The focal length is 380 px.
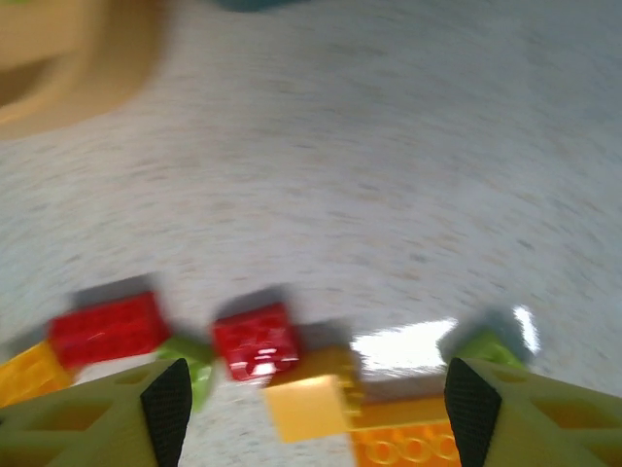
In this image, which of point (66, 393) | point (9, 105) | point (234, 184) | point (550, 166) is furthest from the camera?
point (234, 184)

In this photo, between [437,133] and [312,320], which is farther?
[312,320]

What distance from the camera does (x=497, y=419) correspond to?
6.9 cm

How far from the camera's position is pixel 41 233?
23.2cm

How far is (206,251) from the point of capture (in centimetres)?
21.4

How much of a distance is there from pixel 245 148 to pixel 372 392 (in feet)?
0.490

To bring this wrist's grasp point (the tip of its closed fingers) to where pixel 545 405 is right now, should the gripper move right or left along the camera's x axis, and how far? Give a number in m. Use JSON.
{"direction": "right", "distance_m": 0.041}

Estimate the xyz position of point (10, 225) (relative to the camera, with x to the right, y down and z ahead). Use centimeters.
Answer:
(-18.9, -0.8, 23.5)

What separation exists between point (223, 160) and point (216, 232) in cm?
3.9

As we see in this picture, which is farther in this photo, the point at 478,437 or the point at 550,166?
the point at 550,166

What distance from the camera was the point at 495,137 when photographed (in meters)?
0.177

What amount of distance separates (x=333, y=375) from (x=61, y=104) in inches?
6.44

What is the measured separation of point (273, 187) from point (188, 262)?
2.63 inches

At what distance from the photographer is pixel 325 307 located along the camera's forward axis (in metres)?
0.206

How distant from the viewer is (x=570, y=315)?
184 millimetres

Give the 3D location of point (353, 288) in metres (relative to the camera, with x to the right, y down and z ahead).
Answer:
(0.022, 0.027, 0.202)

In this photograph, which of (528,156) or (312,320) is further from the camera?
(312,320)

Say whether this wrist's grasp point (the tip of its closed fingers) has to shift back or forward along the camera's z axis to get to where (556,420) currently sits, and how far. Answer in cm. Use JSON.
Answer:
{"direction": "back", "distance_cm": 2.4}

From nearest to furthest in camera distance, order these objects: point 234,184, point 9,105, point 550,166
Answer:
1. point 9,105
2. point 550,166
3. point 234,184

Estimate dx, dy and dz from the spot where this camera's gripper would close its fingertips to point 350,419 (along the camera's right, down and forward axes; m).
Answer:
(0.017, 0.053, 0.089)

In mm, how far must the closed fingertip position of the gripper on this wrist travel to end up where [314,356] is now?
114

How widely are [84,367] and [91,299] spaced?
1.63 inches

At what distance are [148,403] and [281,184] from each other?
0.141 m

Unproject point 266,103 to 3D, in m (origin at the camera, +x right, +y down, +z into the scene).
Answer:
(-0.023, -0.068, 0.193)

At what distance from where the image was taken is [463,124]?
0.584ft

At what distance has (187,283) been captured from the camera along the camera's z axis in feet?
0.719

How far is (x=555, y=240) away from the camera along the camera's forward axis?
0.180 meters
